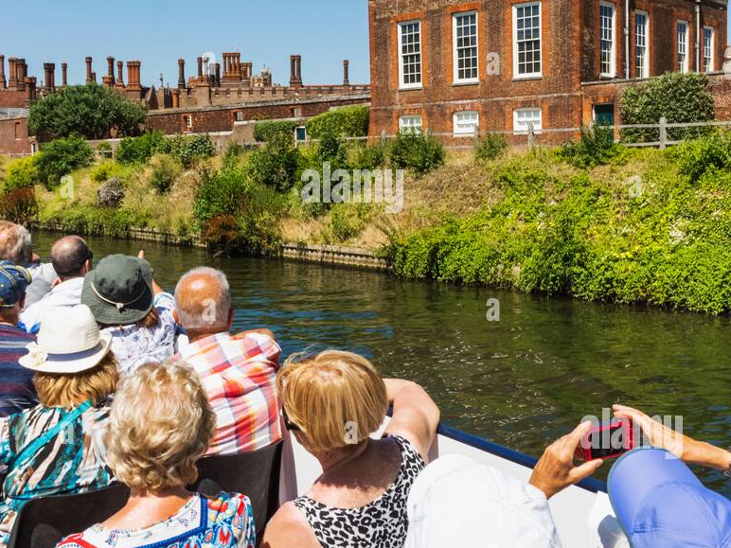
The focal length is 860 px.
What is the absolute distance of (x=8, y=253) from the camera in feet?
17.7

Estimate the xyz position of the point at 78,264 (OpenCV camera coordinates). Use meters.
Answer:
(-1.84, -0.06, 5.46)

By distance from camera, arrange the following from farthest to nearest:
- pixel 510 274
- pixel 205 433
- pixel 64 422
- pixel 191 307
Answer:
1. pixel 510 274
2. pixel 191 307
3. pixel 64 422
4. pixel 205 433

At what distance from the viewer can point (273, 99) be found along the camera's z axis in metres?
54.3

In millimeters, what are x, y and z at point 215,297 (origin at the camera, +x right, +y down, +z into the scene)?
(-679, 105, 3881)

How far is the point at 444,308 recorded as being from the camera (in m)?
18.4

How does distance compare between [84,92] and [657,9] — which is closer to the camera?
[657,9]

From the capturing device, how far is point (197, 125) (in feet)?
168

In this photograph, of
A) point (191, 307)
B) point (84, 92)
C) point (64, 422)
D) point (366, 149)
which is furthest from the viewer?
point (84, 92)

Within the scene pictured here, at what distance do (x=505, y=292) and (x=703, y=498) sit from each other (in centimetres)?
1758

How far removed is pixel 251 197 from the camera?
2772 centimetres

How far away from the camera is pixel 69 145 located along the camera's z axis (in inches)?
1639

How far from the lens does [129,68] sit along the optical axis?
2412 inches

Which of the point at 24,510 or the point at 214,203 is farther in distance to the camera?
the point at 214,203

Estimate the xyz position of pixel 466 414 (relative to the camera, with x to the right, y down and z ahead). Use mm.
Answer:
(1339, 1856, 11550)

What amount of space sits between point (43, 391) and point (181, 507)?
3.17 feet

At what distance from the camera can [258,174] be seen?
94.4ft

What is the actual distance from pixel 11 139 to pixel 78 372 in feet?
195

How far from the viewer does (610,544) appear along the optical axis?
264cm

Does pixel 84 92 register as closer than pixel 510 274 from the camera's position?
No

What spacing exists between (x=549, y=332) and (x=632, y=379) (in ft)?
10.4

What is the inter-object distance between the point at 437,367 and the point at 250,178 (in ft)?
54.1

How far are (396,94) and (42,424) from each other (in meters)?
29.2
